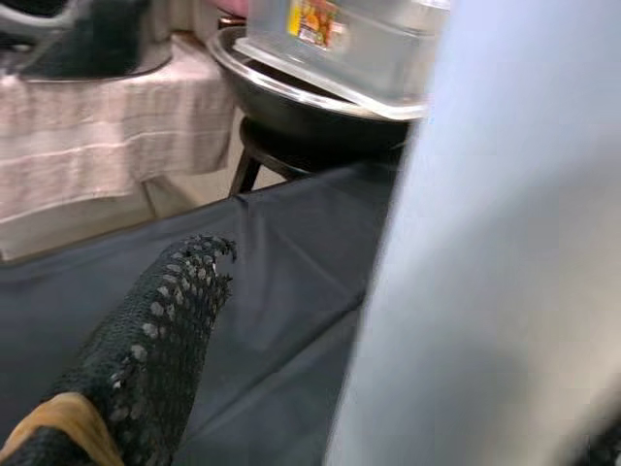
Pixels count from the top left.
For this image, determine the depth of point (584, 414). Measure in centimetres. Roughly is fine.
About 6 centimetres.

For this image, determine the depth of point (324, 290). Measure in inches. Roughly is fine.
About 14 inches.

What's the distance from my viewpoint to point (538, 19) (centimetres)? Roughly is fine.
About 5 centimetres.

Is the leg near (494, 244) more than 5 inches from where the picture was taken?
No.

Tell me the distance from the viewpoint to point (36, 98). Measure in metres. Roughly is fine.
About 0.54 metres.

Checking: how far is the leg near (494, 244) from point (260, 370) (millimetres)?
About 240 millimetres.

